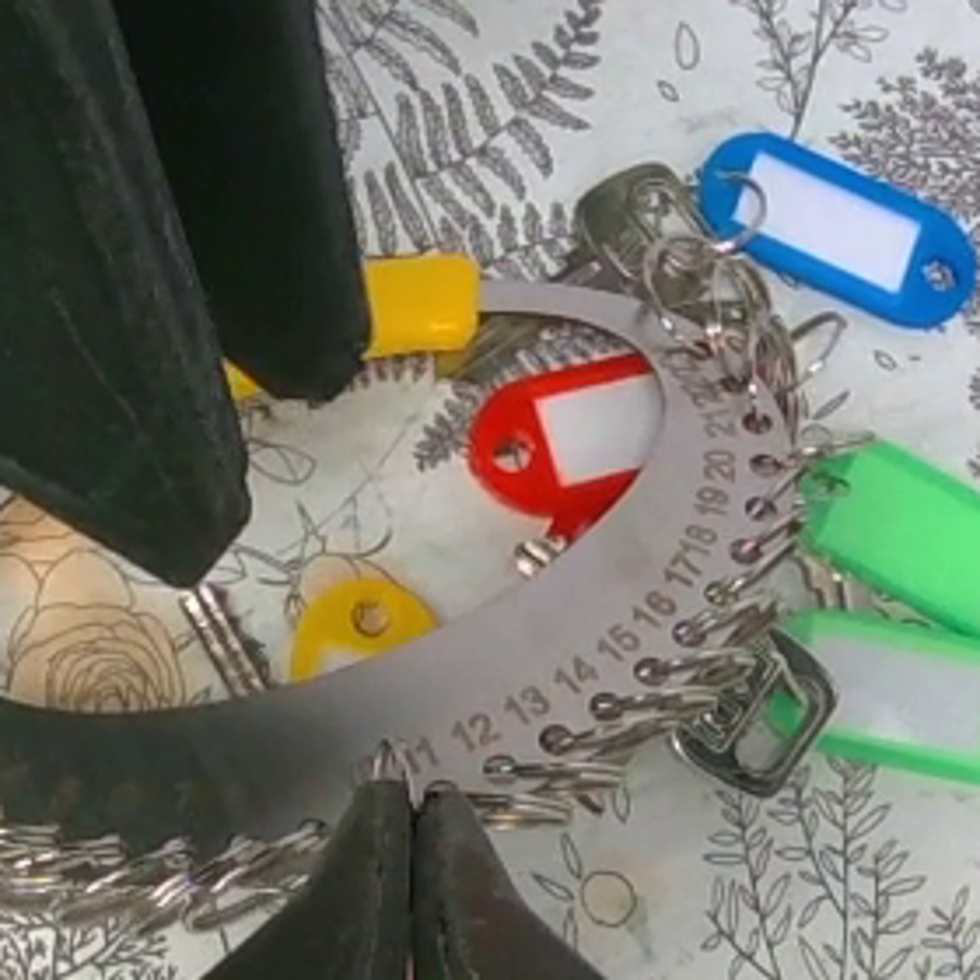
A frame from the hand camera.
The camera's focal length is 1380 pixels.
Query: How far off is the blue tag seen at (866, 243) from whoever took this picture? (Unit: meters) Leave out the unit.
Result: 0.22
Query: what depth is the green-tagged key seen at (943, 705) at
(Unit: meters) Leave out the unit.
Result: 0.21
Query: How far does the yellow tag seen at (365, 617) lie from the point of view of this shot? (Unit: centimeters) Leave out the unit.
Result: 21
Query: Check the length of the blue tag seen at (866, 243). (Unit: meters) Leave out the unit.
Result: 0.05
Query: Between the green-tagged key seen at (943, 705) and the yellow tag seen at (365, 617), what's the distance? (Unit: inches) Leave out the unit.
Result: 4
